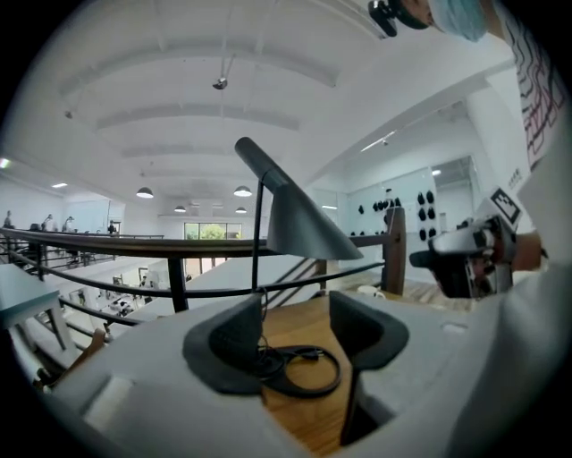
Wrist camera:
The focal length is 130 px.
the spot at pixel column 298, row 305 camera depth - 62.5 centimeters
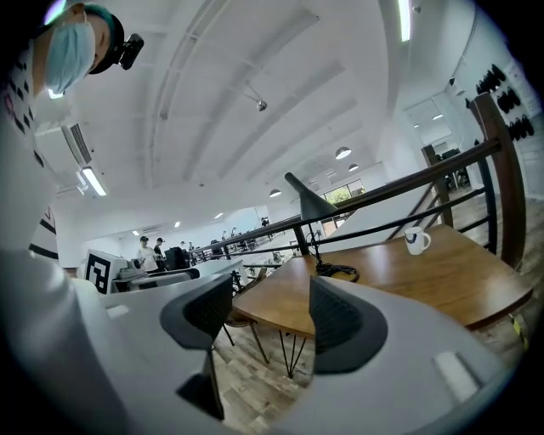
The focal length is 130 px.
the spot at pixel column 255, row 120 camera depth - 322.1 centimeters
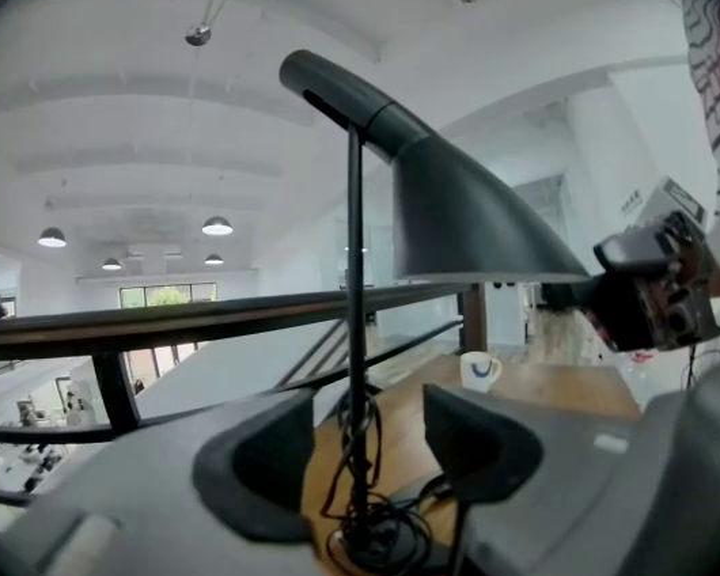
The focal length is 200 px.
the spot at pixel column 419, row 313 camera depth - 421.3 centimeters
